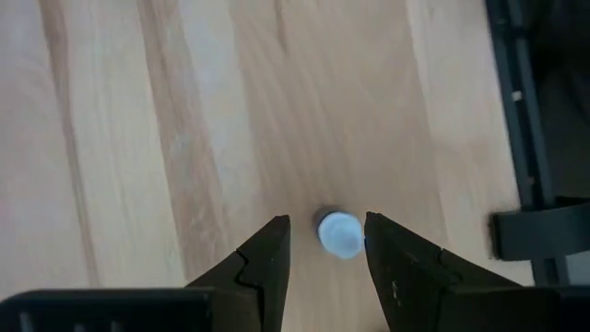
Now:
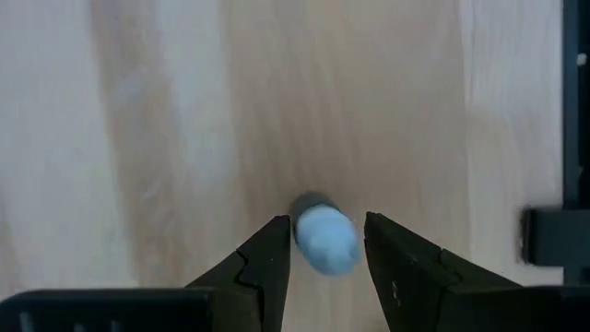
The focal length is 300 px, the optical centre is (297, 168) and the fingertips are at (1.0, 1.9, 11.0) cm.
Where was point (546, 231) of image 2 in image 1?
[508, 232]
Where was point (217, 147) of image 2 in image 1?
[246, 178]
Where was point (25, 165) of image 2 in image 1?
[106, 204]
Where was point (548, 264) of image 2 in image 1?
[516, 258]
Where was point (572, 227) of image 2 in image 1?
[531, 226]
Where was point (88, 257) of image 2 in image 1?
[152, 271]
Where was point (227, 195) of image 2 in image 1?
[255, 214]
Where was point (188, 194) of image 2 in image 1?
[226, 216]
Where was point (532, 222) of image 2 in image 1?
[496, 225]
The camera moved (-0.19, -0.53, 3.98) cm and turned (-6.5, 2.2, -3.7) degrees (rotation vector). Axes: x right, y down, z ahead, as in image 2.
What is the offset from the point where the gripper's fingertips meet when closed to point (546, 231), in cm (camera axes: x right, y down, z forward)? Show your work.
In image 1: (508, 232)
Lens distortion: small
Without the rotation = (508, 232) rotated by (6.5, -2.2, 3.7) degrees = (484, 208)
Parallax in x = 484 - 546 = -62 px
Pixels from centre = 484 - 297 = 187 px
Depth = (focal length * move right - pixels from centre * move ahead) / parallax = (300 * (-0.19) - 187 * 3.98) / (-62) = (-57 - 744.26) / (-62) = -801.26 / (-62) = 12.9 cm
Right of the camera ~ 10.9 cm
Down from the camera ~ 2.8 cm
From the fingertips = (right, down, depth) - fingertips = (10.9, 2.8, 12.9) - (1.0, 1.9, 11.0) = (9.9, 0.9, 1.9) cm
Between the fingers? no
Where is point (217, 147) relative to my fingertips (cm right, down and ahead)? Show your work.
In image 1: (246, 178)
Lens distortion: small
Without the rotation = (246, 178) rotated by (6.5, -2.2, 3.7) degrees = (234, 140)
Parallax in x = 234 - 217 = 17 px
Pixels from centre = 234 - 297 = -63 px
Depth = (focal length * move right - pixels from centre * move ahead) / parallax = (300 * (-0.19) - (-63) * 3.98) / 17 = (-57 - (-250.74)) / 17 = 193.74 / 17 = 11.4 cm
Right of the camera = (x - centre x) * depth / focal length = (217 - 297) * 11.4 / 300 = -3.0 cm
Down from the camera = (y - centre y) * depth / focal length = (147 - 168) * 11.4 / 300 = -0.8 cm
From the fingertips = (right, down, depth) - fingertips = (-3.0, -0.8, 11.4) - (1.0, 1.9, 11.0) = (-4.0, -2.7, 0.4) cm
Between the fingers? no
